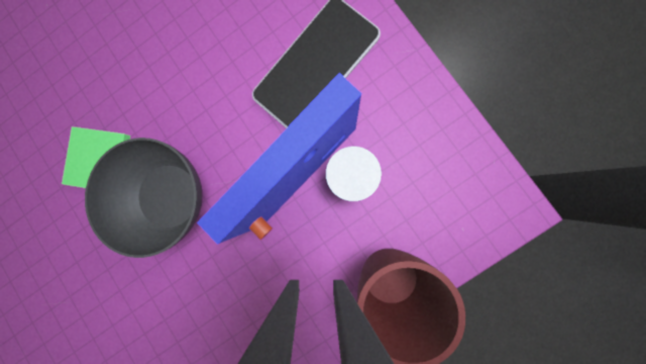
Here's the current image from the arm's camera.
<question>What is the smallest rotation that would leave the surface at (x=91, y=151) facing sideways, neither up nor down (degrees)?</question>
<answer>90</answer>
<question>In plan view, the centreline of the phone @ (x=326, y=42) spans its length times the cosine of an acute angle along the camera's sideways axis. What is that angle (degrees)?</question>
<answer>49</answer>
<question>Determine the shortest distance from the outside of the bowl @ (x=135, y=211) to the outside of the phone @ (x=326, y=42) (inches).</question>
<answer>4</answer>
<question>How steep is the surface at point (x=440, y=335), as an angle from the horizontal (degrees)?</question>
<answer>87</answer>
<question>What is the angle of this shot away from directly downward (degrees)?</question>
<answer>6</answer>
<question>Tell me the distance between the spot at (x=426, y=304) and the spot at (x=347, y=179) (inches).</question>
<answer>6</answer>
